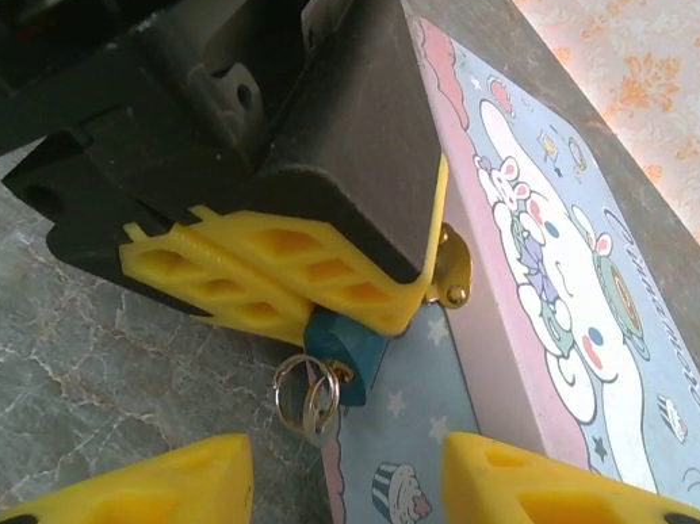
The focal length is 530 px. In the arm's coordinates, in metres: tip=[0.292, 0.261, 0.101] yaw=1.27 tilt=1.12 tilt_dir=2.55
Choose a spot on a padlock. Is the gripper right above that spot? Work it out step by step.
Padlock: at (343, 344)
Spot straight below the gripper: (201, 519)
Offset right in the picture ≈ 0.000 m
Offset up in the picture ≈ 0.022 m
Picture right, in the arm's axes = (cos(yaw), sin(yaw)) = (cos(1.27), sin(1.27)) = (0.296, 0.955)
Picture up, in the arm's axes = (-sin(yaw), cos(yaw)) = (-0.955, 0.296)
Move = offset right × picture right + offset up × picture up = 0.000 × (0.296, 0.955) + 0.022 × (-0.955, 0.296) = (-0.021, 0.007) m
Target = tip + move = (0.292, 0.261) + (-0.021, 0.007) = (0.271, 0.268) m
Length of the move = √((-0.021)² + 0.007²) = 0.022 m
Lined up (within 0.02 m)? 0.022 ≥ 0.02, so no
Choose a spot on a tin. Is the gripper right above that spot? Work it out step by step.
Tin: at (585, 345)
Spot straight below the gripper: (201, 519)
Offset right in the picture ≈ 0.077 m
Offset up in the picture ≈ 0.039 m
Picture right, in the arm's axes = (cos(yaw), sin(yaw)) = (cos(1.27), sin(1.27)) = (0.296, 0.955)
Picture up, in the arm's axes = (-sin(yaw), cos(yaw)) = (-0.955, 0.296)
Move = offset right × picture right + offset up × picture up = 0.077 × (0.296, 0.955) + 0.039 × (-0.955, 0.296) = (-0.014, 0.085) m
Target = tip + move = (0.292, 0.261) + (-0.014, 0.085) = (0.278, 0.346) m
Length of the move = √((-0.014)² + 0.085²) = 0.086 m
Lined up (within 0.02 m)? 0.086 ≥ 0.02, so no
